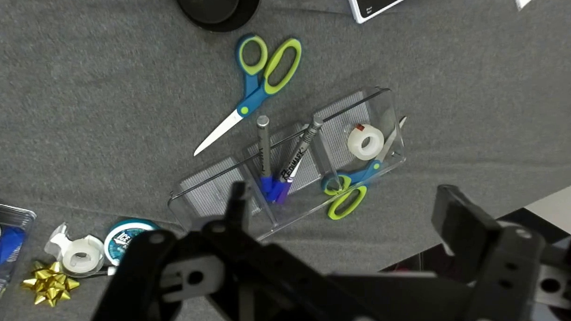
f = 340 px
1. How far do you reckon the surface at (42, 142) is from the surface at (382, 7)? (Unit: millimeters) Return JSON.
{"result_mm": 469}
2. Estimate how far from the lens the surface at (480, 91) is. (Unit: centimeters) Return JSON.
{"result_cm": 59.1}
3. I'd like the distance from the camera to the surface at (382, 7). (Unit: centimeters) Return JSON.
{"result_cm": 46.8}
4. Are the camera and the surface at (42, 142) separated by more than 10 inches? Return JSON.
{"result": true}
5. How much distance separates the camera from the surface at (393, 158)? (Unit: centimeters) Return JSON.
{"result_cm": 56.4}
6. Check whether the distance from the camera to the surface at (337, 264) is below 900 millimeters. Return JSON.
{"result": true}
